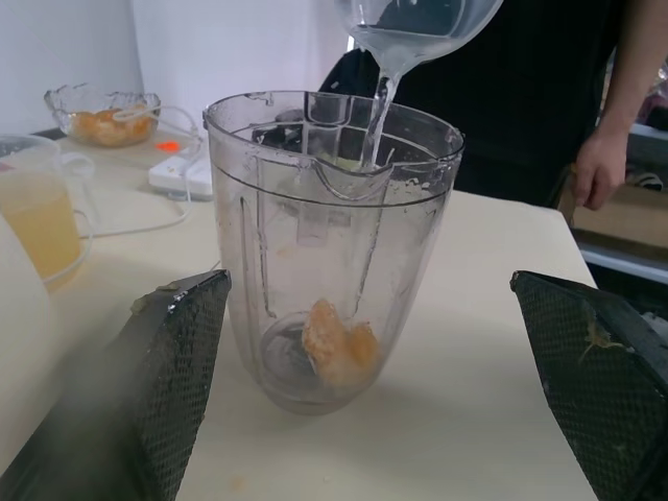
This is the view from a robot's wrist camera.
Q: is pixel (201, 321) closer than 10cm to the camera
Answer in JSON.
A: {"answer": true}
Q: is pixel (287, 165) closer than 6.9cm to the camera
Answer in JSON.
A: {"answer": false}
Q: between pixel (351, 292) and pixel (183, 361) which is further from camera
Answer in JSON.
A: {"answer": "pixel (351, 292)"}
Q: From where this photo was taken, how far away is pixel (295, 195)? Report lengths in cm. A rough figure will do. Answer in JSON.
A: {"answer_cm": 17}
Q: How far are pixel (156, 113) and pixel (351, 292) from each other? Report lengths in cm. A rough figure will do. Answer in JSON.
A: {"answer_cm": 62}
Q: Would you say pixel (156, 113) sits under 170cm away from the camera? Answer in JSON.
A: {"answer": true}
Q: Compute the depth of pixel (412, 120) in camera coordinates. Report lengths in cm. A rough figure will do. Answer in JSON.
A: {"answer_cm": 24}
